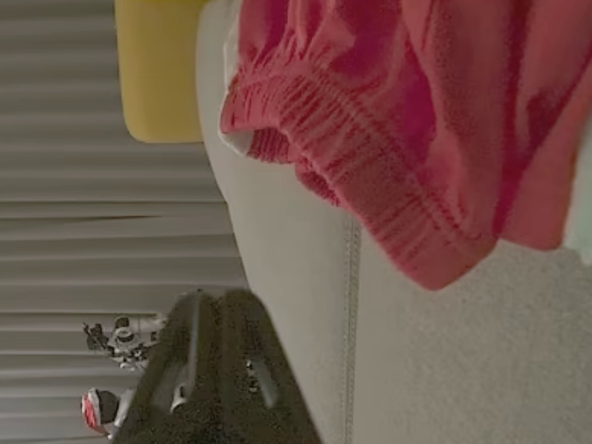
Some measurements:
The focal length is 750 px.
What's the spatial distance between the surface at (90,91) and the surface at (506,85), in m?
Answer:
3.821 metres
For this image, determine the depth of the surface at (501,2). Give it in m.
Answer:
0.162 metres
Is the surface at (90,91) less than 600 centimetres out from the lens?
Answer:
yes
